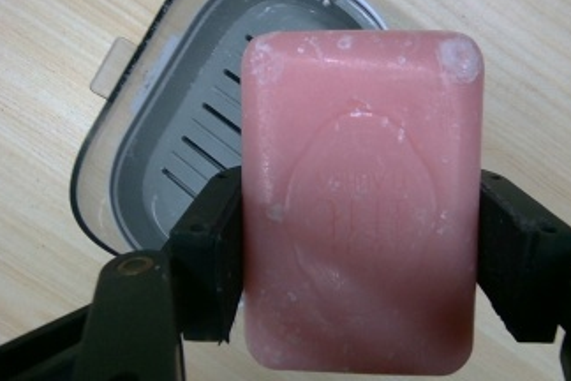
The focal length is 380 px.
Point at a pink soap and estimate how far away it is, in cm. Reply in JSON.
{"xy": [362, 101], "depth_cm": 7.6}
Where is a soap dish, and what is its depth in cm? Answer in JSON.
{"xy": [163, 138], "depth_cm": 16.5}
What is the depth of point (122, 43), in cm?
18.4
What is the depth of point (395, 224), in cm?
7.8
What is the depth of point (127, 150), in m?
0.156
